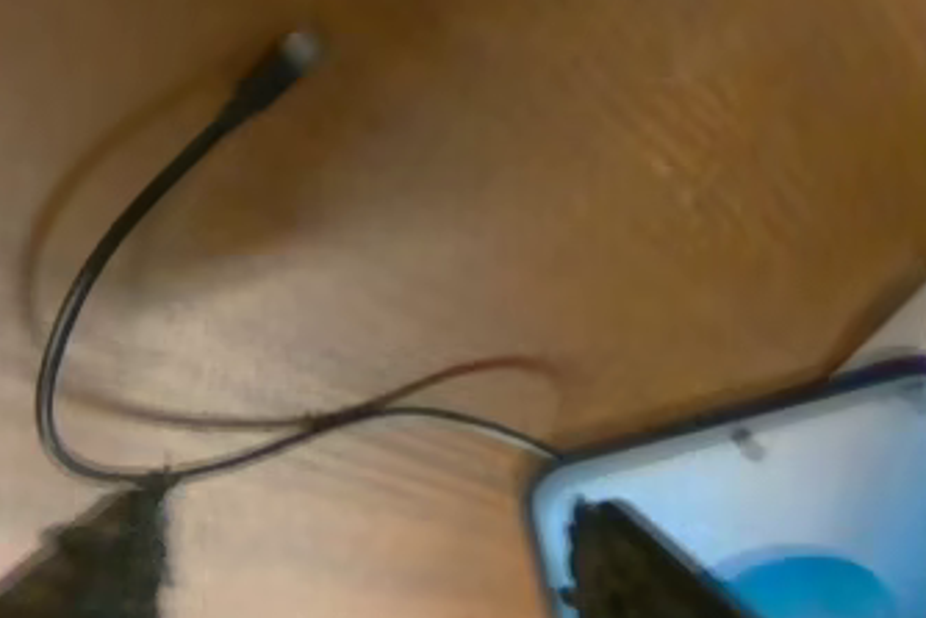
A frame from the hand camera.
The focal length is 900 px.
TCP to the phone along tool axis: 4.2 centimetres
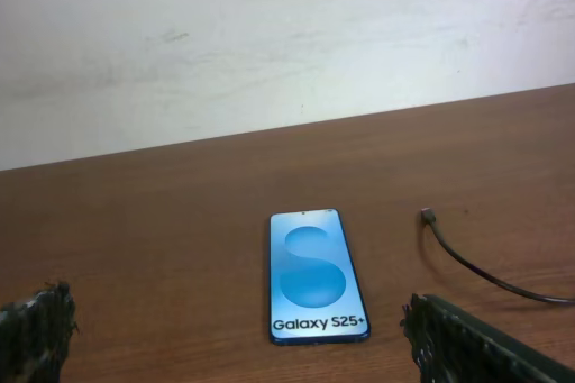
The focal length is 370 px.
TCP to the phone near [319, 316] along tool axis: 13.9 centimetres
